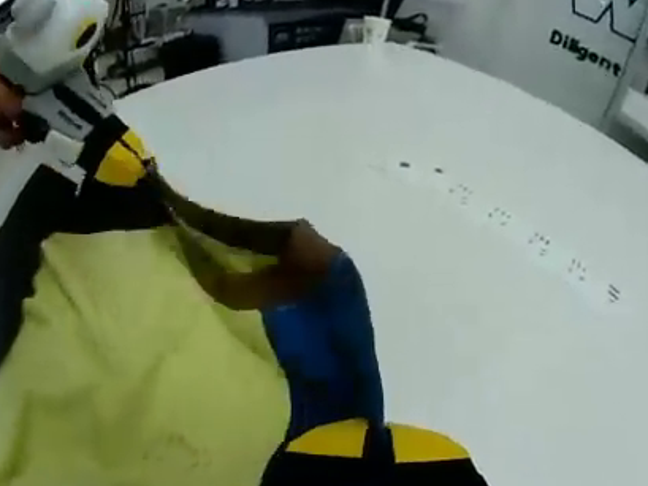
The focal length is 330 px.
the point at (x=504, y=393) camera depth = 15.1cm
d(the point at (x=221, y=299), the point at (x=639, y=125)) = 193.8cm
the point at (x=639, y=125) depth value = 104.5cm
